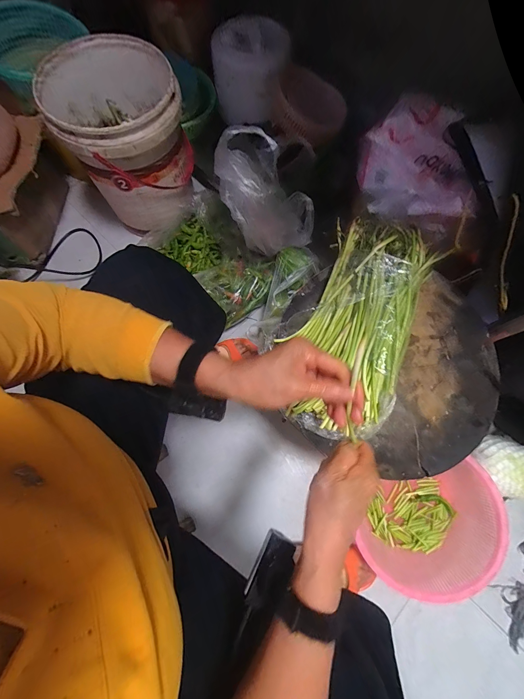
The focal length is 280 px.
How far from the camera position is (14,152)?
715mm

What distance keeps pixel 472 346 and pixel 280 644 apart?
554 mm

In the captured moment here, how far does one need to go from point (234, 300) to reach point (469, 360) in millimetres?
555

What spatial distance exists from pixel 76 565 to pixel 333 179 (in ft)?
3.447

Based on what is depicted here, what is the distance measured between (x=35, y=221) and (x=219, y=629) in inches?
41.42

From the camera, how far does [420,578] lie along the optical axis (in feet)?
2.105

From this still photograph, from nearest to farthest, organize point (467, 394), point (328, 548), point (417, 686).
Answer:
point (328, 548) → point (467, 394) → point (417, 686)

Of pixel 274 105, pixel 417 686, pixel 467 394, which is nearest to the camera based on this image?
pixel 467 394

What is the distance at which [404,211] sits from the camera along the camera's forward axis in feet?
1.853

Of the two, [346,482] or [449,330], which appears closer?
[346,482]

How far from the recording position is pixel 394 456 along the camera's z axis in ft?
1.587

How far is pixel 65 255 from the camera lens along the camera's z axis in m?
0.898

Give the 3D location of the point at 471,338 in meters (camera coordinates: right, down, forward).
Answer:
(0.408, -0.022, 0.540)

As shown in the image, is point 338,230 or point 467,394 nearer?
point 467,394

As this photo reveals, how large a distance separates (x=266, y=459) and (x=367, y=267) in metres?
0.558

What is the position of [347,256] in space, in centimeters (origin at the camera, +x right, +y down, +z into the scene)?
(16.5, -17.9, 53.6)

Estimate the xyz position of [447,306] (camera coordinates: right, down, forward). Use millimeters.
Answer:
(372, -87, 555)

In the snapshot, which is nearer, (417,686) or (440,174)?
(440,174)

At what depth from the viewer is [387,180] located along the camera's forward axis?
0.559m

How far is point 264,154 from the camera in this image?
60.5 cm

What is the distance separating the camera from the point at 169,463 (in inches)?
29.65

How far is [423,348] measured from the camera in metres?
0.531

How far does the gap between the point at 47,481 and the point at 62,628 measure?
8.5cm
